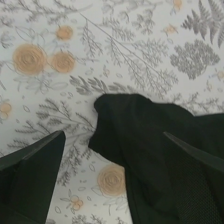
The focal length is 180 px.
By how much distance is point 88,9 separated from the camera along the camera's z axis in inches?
9.51

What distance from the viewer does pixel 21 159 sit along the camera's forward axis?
0.087 m

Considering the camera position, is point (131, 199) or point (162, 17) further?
point (162, 17)

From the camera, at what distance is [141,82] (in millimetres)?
243

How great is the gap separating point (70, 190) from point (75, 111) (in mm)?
95

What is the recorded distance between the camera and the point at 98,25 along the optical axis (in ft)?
0.792

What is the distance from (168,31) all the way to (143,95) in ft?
0.324

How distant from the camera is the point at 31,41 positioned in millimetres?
228

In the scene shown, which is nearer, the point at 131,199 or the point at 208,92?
the point at 131,199

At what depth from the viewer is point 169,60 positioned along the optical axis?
0.824 feet

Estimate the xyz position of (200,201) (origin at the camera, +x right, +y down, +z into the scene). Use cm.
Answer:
(4.0, 4.1, 8.2)

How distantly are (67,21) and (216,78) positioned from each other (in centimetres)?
21.9

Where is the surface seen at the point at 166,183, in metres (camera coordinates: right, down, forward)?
(0.065, 0.086, 0.218)

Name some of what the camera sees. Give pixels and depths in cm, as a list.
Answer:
- black t-shirt [140,126]: 21.8 cm

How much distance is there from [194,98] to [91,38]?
0.529ft

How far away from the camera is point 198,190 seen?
0.274ft

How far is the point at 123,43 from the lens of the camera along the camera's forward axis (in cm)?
24.4
